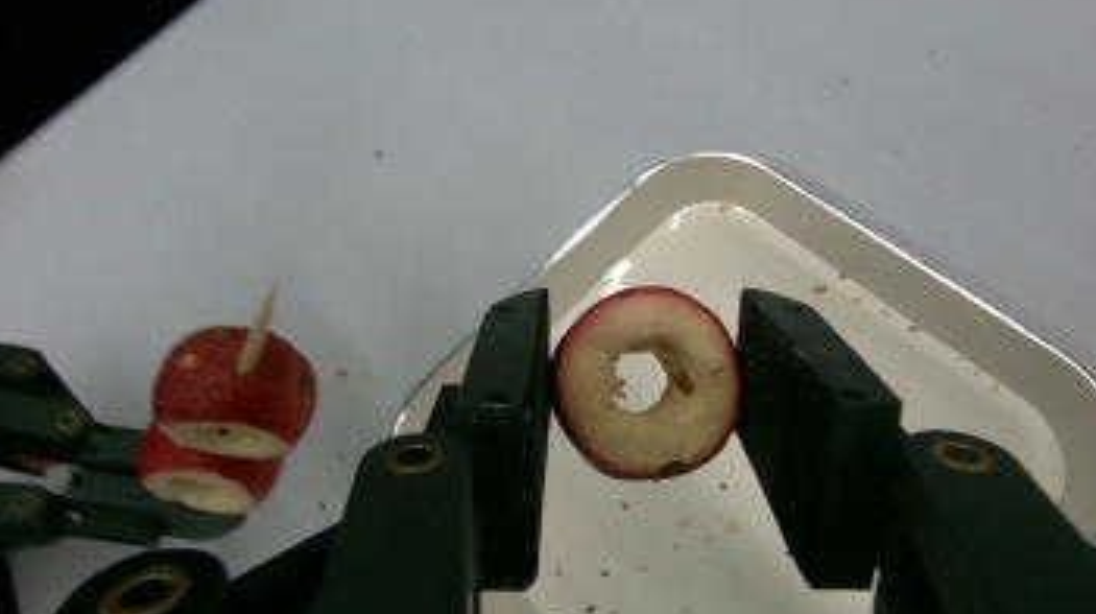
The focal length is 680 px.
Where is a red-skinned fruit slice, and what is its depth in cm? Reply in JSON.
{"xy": [646, 446], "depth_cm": 8.3}
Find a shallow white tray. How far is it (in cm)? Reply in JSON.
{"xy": [671, 593], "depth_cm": 17.6}
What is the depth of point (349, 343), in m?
0.250
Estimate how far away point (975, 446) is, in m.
0.070
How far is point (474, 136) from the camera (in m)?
0.278
